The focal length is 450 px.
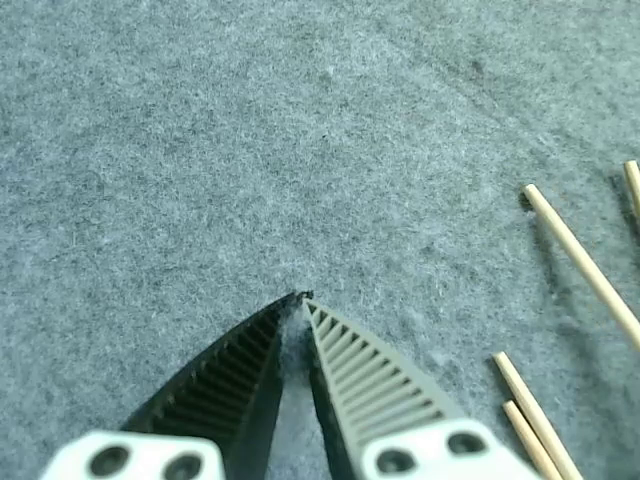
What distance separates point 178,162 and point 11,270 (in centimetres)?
7.8

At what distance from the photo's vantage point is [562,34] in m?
0.187

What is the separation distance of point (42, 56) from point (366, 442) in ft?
0.701

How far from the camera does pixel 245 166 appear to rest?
18.4 cm

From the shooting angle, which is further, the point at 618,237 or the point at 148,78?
the point at 148,78

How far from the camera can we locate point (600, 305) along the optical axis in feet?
0.538

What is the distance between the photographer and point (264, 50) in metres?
0.194

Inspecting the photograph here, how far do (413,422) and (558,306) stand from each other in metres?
0.107

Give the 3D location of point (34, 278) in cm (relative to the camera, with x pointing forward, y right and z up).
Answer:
(17.9, -11.3, -1.5)

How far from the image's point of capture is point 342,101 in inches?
7.36

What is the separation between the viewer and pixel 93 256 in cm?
17.9

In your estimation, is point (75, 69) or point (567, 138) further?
point (75, 69)

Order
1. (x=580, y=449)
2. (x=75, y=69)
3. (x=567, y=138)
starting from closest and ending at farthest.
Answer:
(x=580, y=449) < (x=567, y=138) < (x=75, y=69)

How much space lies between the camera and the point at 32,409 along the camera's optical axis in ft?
0.551

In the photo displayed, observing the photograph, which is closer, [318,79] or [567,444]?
[567,444]

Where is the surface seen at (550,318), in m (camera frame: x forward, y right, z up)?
(0.164, 0.083, -0.028)

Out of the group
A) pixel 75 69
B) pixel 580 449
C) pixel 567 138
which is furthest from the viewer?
pixel 75 69

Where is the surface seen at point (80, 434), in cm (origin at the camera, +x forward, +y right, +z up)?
(16.5, -8.7, -7.1)

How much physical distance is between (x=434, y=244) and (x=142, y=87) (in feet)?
0.455

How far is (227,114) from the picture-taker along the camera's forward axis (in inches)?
7.44

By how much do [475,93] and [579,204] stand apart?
59 millimetres

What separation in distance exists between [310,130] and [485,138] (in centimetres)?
7.0

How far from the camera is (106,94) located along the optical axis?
19.5 cm
